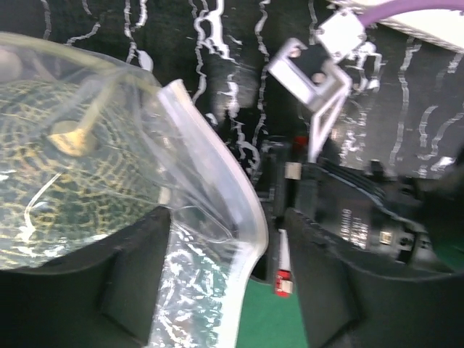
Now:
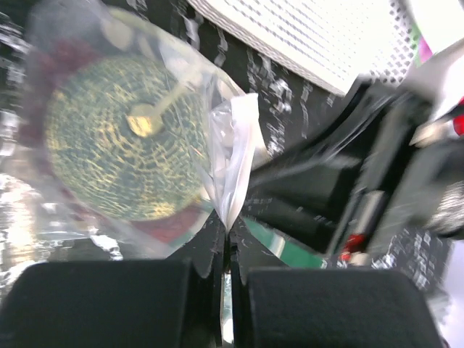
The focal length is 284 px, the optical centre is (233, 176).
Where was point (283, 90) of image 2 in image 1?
[367, 57]
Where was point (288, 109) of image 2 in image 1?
[377, 88]
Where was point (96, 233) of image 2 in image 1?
hidden
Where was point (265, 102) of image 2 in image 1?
hidden
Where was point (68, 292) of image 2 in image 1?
on the gripper
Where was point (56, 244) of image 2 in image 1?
hidden
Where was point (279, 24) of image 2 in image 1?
out of view
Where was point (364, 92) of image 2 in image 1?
moved
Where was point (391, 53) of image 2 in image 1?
out of view
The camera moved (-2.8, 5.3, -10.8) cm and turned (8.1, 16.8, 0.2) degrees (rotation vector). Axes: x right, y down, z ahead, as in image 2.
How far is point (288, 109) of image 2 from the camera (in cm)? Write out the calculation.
Match in image 1: (377, 88)
Lens distortion: small
Without the rotation = (377, 88) rotated by (-8.1, -16.8, -0.2) degrees = (281, 136)
Shift in y = 136 - 109 = 27 px
Pixels from centre = 136 - 176 = -40 px
Depth = (focal length * move down - pixels from centre * move ahead) / shift = (284 * 5.3 - (-40) * (-10.8)) / 27 = (1505.2 - 432) / 27 = 1073.2 / 27 = 39.7 cm
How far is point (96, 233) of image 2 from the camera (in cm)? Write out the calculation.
Match in image 1: hidden, so can't triangulate
Estimated depth ≈ 31.9 cm
